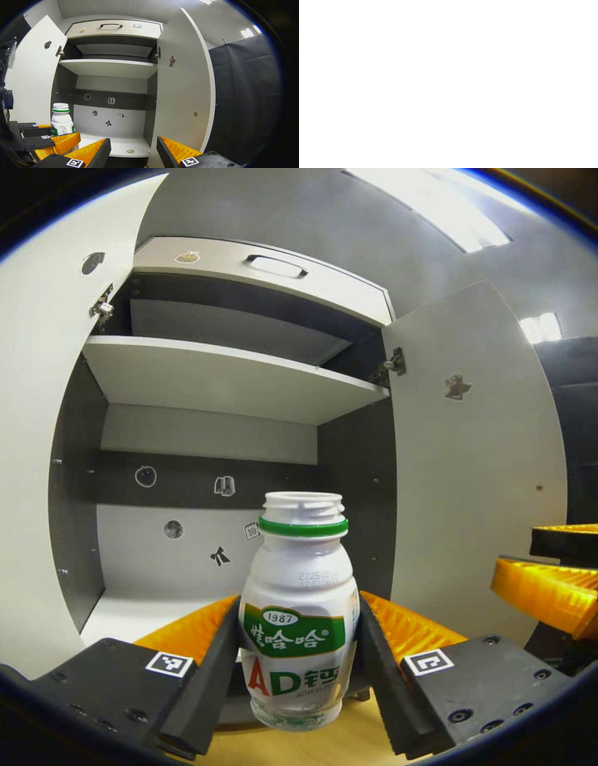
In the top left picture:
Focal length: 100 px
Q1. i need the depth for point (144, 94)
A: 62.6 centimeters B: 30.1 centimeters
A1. A

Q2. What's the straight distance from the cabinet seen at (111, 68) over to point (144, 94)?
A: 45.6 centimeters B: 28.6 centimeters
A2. B

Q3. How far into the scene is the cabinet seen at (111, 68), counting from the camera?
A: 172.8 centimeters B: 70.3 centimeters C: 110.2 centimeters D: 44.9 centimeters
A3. D

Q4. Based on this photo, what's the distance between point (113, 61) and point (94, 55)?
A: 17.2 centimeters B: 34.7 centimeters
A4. B

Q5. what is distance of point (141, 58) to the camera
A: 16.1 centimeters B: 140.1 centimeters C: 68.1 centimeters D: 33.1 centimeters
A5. C

